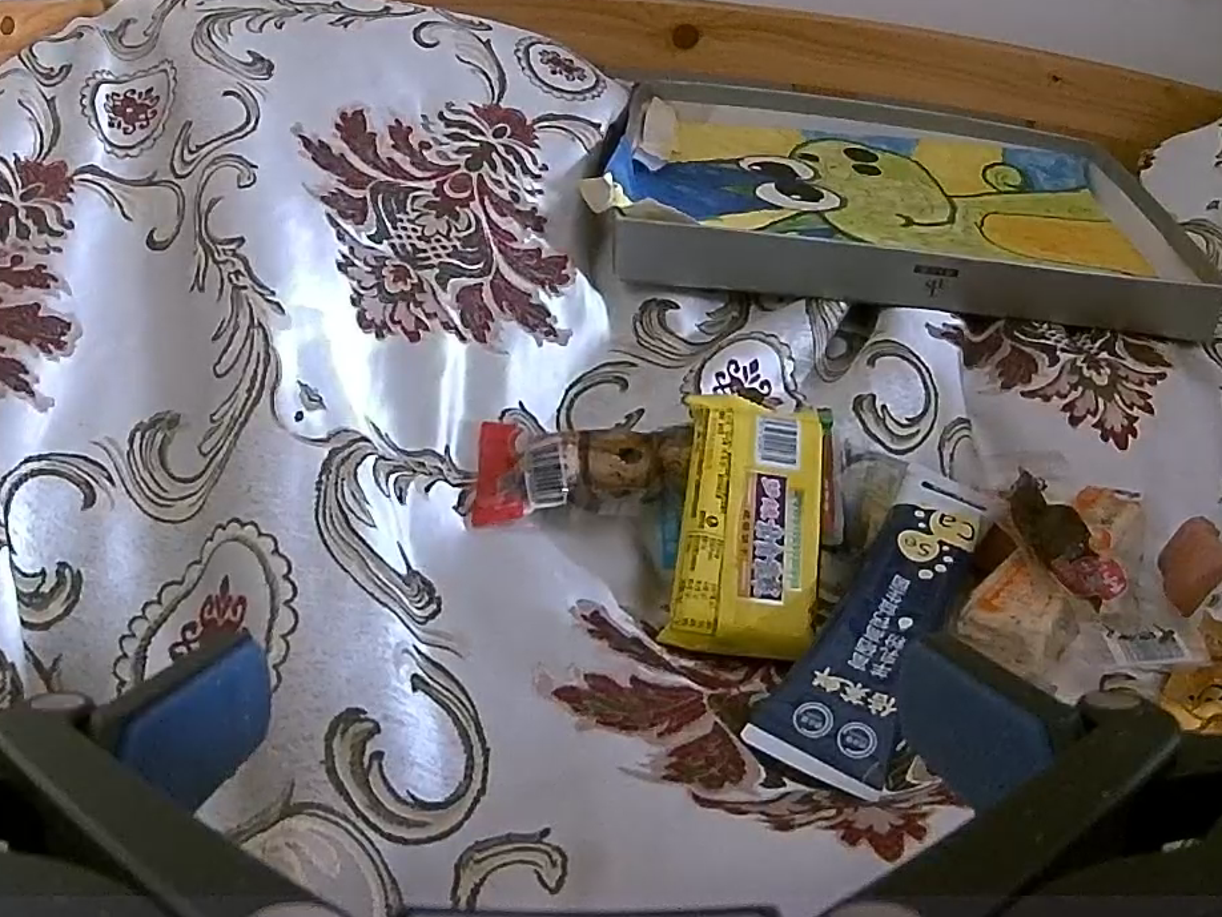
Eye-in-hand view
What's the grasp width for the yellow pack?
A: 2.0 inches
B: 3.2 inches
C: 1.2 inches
A
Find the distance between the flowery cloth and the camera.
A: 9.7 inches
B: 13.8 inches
B
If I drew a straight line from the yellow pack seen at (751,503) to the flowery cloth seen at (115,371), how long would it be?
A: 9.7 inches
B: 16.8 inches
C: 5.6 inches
A
